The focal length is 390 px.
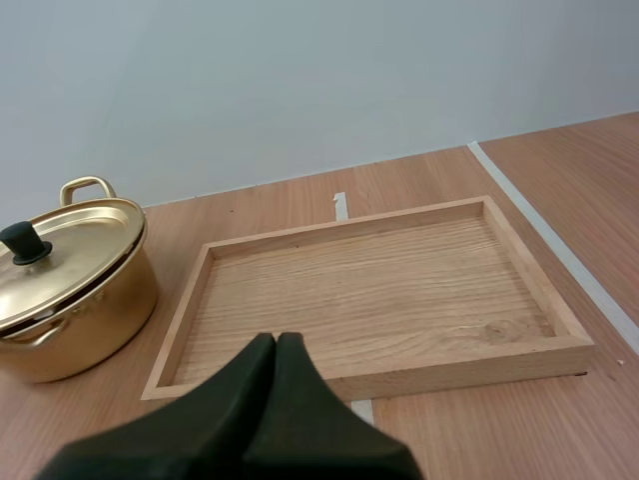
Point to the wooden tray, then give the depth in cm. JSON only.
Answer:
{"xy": [369, 301], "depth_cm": 28.3}

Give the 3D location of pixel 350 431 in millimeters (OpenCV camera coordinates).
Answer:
(5, 29, 60)

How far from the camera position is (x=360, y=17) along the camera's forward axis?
381mm

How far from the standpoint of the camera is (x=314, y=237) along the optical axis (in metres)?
0.348

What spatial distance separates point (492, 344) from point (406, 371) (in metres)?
0.058

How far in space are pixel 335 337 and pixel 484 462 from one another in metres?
0.112

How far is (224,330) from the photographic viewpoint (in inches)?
11.44

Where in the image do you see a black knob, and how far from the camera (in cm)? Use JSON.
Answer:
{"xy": [22, 241], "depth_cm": 28.6}

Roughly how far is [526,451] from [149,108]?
46.1cm

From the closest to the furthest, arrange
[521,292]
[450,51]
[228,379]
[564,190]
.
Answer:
[228,379]
[521,292]
[564,190]
[450,51]

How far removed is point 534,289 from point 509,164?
206mm

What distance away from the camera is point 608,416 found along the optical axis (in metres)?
0.194

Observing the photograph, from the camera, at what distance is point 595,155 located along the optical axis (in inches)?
15.31

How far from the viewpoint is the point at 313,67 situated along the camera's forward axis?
409 mm

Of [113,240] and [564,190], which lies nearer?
[113,240]

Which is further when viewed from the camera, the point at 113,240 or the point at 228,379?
the point at 113,240

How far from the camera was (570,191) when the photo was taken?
1.147 feet

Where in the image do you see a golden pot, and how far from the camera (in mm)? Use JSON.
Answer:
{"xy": [70, 294], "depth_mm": 249}

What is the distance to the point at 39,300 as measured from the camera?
0.255 meters

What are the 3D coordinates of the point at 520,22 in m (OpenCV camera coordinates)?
(0.201, -0.224, 0.388)
